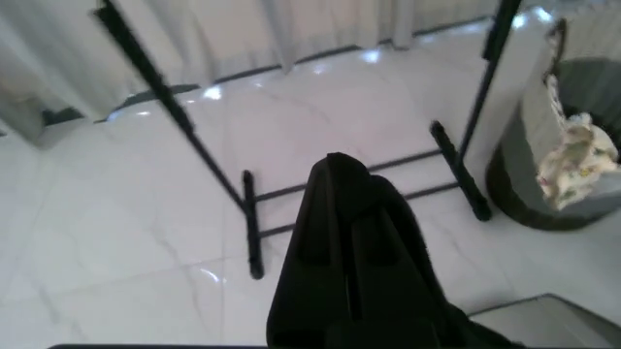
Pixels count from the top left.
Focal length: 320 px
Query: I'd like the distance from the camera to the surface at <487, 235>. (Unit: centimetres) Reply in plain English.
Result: From where the picture was taken, the surface at <487, 235> is about 91.9cm away.
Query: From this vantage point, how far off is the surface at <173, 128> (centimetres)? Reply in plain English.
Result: The surface at <173, 128> sits 141.1cm from the camera.
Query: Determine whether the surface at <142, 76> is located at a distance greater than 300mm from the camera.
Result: yes
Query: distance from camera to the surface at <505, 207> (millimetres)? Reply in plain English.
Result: The estimated depth of the surface at <505, 207> from the camera is 920mm.
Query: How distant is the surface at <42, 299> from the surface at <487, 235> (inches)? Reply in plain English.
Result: The surface at <42, 299> lies at a distance from the surface at <487, 235> of about 56.8in.
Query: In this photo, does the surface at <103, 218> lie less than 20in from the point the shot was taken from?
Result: no
